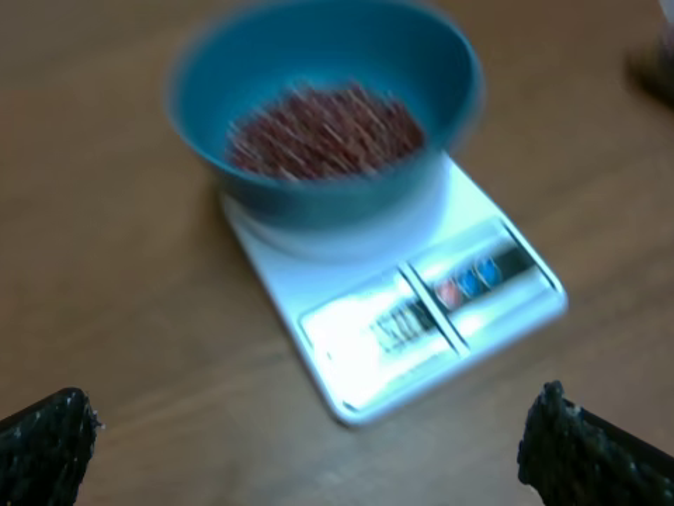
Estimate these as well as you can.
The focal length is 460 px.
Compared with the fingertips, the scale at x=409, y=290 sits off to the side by 2.1 in to the right.
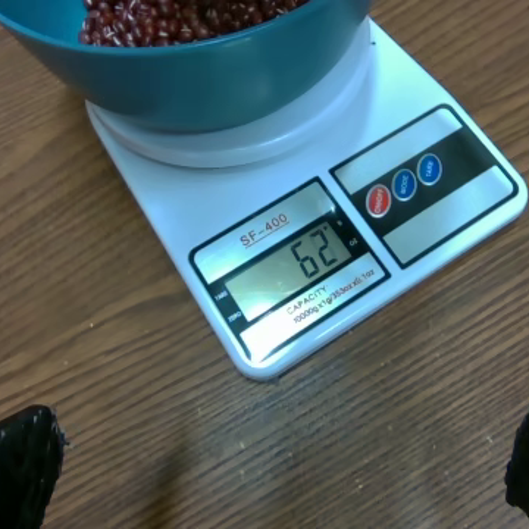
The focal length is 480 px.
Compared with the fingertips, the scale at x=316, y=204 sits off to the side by 0.4 in to the right.
